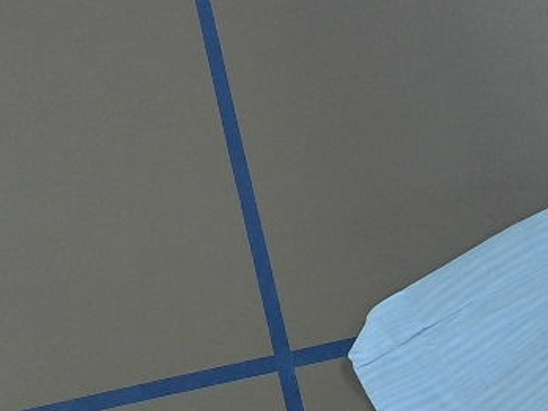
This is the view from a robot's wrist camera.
the spot at <74, 271> camera depth:
18 in
the spot at <279, 320> camera depth:
17 in
the spot at <309, 76> camera depth:
19 in
the spot at <436, 156> camera depth:
19 in
the spot at <79, 375> camera depth:
17 in
